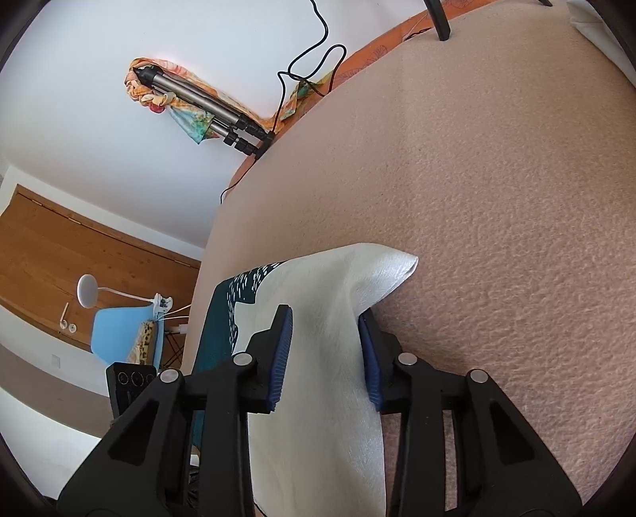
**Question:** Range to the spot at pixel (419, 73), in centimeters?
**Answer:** The camera is 14.4 centimeters from the spot at pixel (419, 73).

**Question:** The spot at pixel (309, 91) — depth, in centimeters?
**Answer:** 32.6 centimeters or so.

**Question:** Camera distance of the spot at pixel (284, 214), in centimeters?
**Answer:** It's about 23.5 centimeters away.

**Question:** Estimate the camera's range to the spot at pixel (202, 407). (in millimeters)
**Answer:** It's roughly 63 millimeters from the lens.

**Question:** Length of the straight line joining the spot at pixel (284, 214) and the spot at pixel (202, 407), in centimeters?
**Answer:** The distance is about 19.3 centimeters.

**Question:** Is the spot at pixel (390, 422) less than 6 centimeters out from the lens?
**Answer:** no

